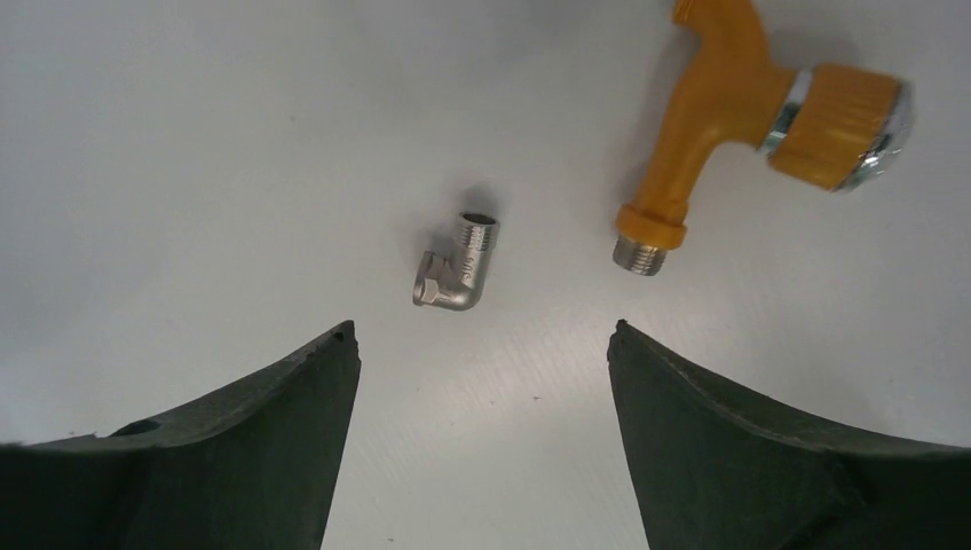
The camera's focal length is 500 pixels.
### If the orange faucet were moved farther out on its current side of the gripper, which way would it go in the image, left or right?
Right

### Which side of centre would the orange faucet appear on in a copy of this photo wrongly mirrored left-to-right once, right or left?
Left

